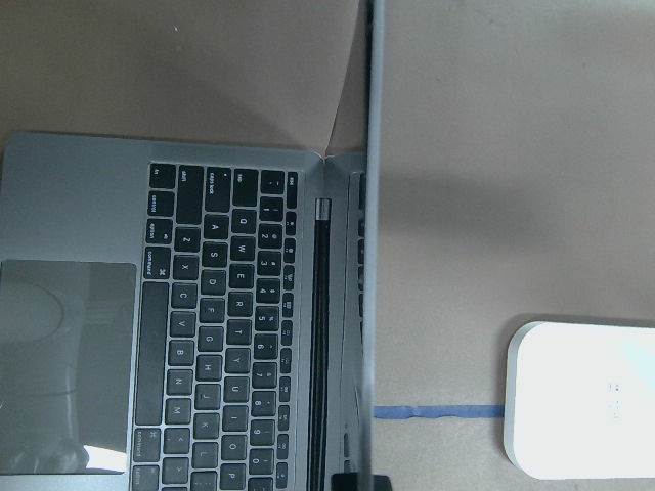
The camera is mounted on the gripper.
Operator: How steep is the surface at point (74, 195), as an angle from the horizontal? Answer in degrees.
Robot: 1 degree
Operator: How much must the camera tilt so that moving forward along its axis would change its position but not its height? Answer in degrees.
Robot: 78 degrees
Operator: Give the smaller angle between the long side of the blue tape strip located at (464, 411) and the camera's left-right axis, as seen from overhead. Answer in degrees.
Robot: 3 degrees
